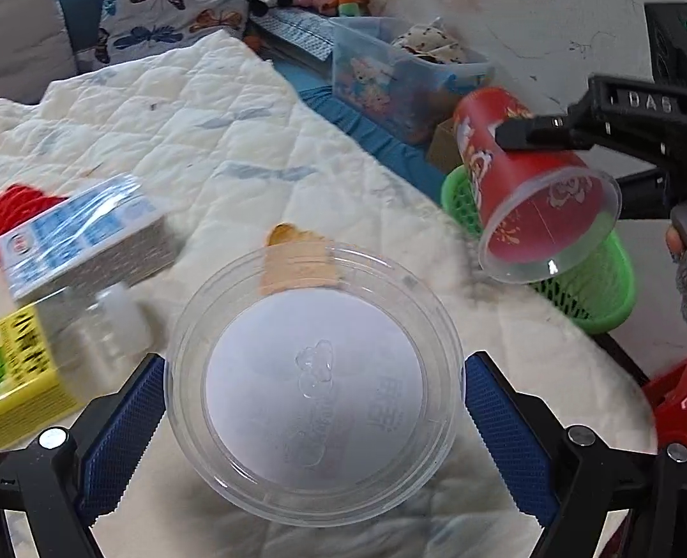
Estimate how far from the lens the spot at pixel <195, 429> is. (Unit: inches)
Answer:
The camera is 4.4 in from the spot at pixel <195, 429>.
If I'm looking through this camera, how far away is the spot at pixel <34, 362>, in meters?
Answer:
0.138 m, roughly.
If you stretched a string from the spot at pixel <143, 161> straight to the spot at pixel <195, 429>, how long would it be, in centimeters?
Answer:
My estimate is 28.5 cm.
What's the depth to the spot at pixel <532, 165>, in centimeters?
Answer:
Maybe 16.9 cm.
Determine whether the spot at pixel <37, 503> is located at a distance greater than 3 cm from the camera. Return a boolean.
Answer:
true
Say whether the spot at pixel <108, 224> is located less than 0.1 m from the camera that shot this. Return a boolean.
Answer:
false
